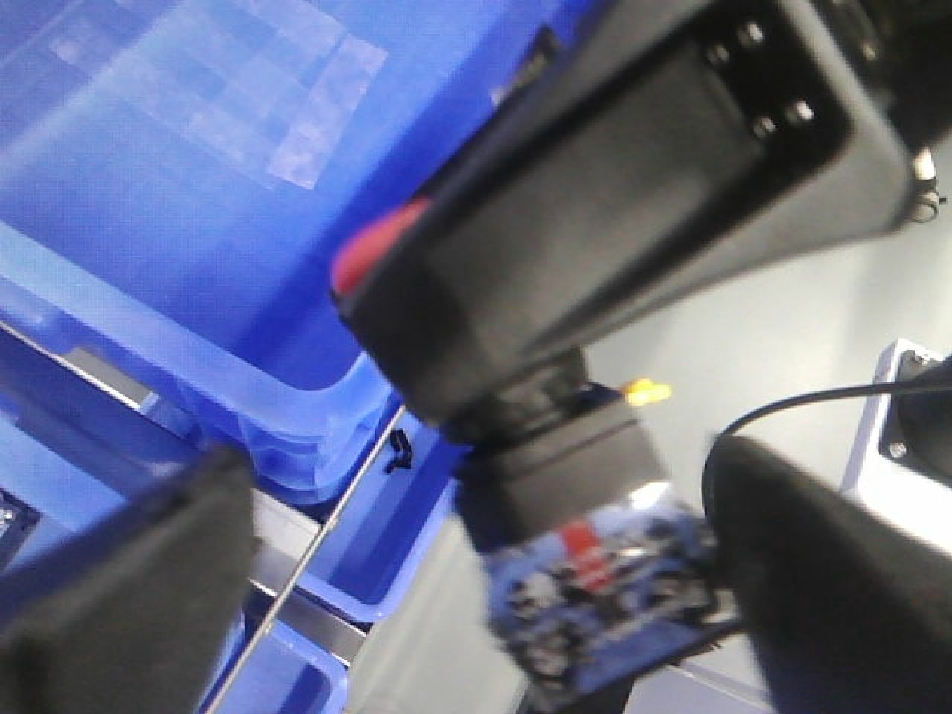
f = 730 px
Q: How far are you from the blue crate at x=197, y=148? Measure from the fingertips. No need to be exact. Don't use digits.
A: sixteen inches
